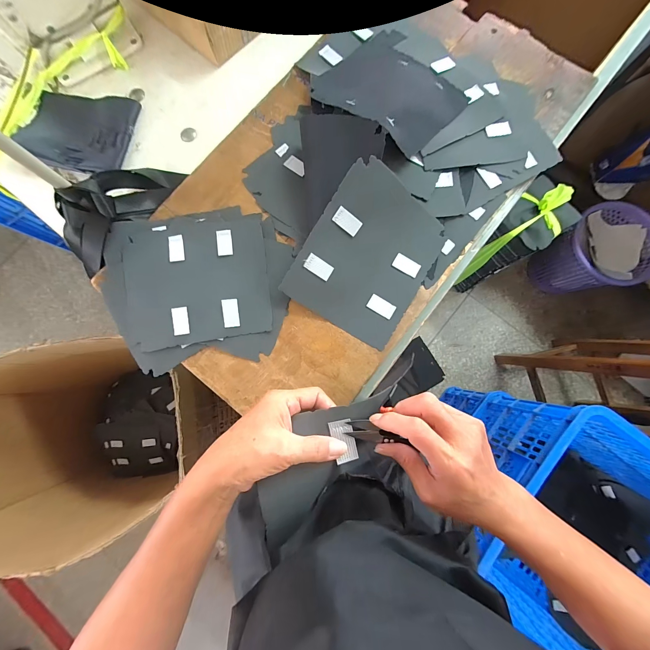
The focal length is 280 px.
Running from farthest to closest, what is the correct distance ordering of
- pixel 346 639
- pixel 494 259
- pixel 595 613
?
pixel 494 259 > pixel 595 613 > pixel 346 639

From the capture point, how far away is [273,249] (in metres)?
0.395

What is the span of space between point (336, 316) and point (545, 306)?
4.004 feet

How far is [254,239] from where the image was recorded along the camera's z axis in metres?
0.396

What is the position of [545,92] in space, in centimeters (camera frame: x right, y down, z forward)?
(35.8, -37.7, 45.1)

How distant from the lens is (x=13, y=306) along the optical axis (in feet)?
4.069

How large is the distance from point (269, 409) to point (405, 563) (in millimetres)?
156

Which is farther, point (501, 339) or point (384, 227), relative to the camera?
point (501, 339)

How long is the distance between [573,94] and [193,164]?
61.9 centimetres

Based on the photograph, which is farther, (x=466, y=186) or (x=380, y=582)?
(x=466, y=186)

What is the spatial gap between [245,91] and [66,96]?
0.293 m

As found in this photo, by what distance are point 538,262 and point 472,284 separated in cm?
32.4

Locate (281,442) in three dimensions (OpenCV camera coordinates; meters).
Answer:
(-0.033, 0.088, 0.209)

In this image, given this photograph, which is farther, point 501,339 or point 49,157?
point 501,339

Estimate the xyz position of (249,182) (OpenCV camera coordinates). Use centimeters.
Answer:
(-11.2, -21.1, 41.2)

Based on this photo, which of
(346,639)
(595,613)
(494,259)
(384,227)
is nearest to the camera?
(346,639)

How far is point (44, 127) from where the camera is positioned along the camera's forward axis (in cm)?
43.8

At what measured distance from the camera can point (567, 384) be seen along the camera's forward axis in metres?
1.114

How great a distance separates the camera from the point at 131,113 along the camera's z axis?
1.420 ft

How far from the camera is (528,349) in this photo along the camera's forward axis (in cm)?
115.1

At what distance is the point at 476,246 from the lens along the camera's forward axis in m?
0.413

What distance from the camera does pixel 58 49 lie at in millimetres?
439

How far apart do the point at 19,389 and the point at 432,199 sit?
1.094 metres
